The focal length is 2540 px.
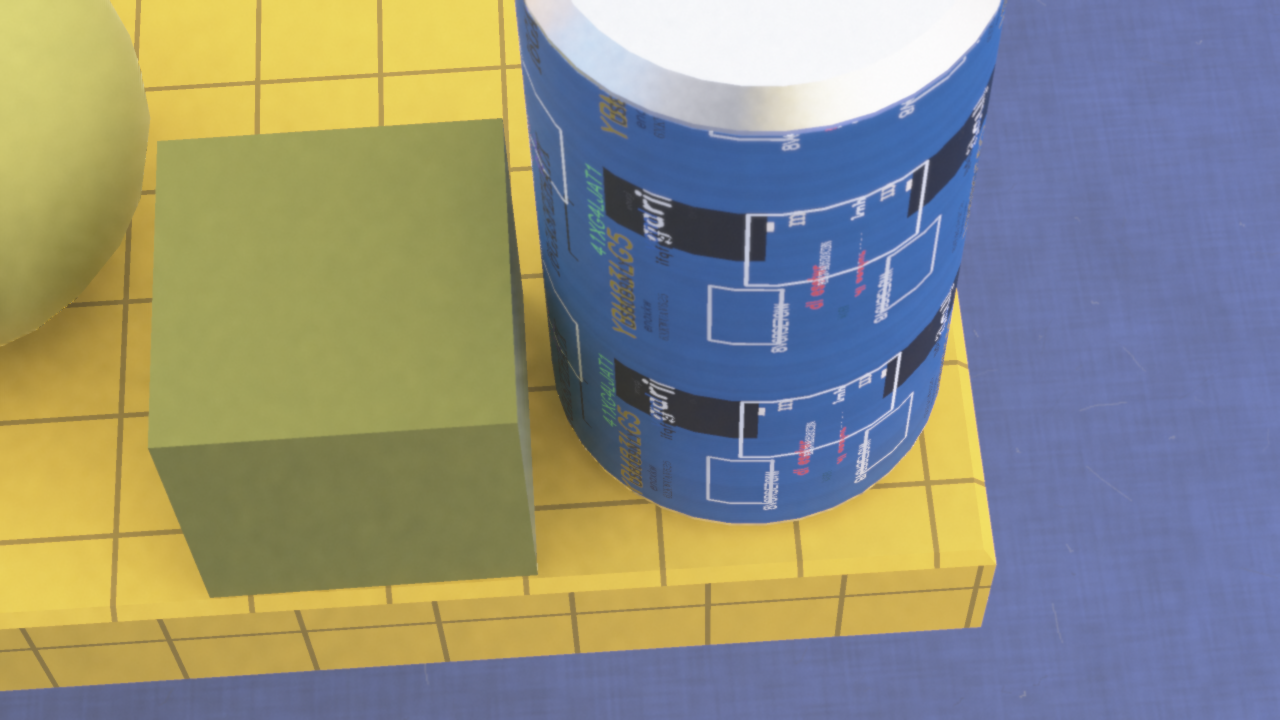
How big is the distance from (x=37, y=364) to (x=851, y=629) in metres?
0.147

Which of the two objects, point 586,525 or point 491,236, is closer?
point 491,236

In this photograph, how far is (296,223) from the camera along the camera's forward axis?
0.386 metres

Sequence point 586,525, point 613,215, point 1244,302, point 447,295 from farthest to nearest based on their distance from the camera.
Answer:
point 1244,302 > point 586,525 > point 447,295 > point 613,215

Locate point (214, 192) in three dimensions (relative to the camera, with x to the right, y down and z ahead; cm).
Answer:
(-6.5, -2.6, 38.9)

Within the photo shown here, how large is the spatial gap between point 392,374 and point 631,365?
0.036 meters

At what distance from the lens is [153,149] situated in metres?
0.458

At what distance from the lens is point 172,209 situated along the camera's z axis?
0.388 meters

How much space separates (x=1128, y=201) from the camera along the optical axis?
3.981 feet

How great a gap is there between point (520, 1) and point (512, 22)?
0.142m

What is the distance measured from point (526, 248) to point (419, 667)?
680mm

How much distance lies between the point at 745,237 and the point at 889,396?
0.064 meters

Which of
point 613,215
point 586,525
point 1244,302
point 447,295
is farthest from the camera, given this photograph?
point 1244,302

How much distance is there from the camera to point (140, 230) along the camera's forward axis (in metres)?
0.449

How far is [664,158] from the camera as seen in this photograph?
32.5 cm

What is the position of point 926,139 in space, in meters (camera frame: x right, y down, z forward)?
(0.037, -0.029, 0.330)

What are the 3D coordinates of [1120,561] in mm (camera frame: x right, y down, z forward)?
(212, 89, 1122)

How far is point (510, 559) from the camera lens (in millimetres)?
409

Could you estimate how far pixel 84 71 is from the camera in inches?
15.69

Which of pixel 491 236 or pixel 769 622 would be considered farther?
pixel 769 622

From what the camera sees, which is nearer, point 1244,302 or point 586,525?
point 586,525

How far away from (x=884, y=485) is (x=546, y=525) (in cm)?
5.7

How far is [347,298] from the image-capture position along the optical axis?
14.93 inches
